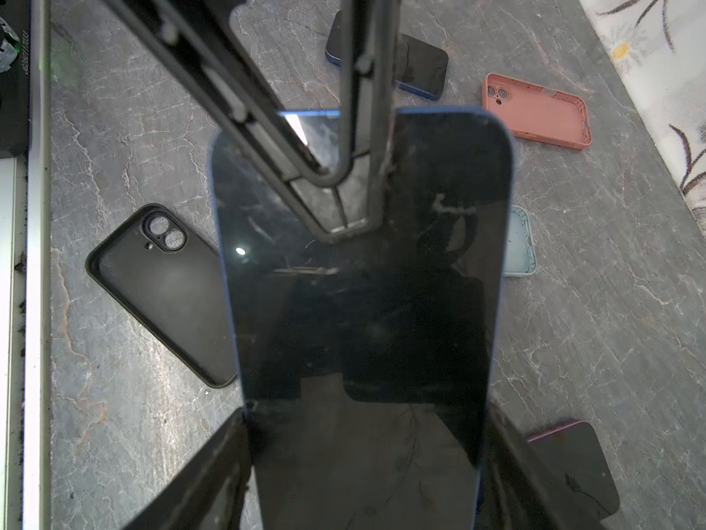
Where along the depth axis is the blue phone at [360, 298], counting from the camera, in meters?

0.077 m

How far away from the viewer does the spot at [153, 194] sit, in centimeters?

27.4 cm

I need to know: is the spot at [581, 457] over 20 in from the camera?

No

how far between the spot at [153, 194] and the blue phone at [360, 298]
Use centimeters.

27.6 cm

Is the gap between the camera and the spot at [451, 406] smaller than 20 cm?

Yes

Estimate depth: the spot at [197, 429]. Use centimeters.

23.6 cm

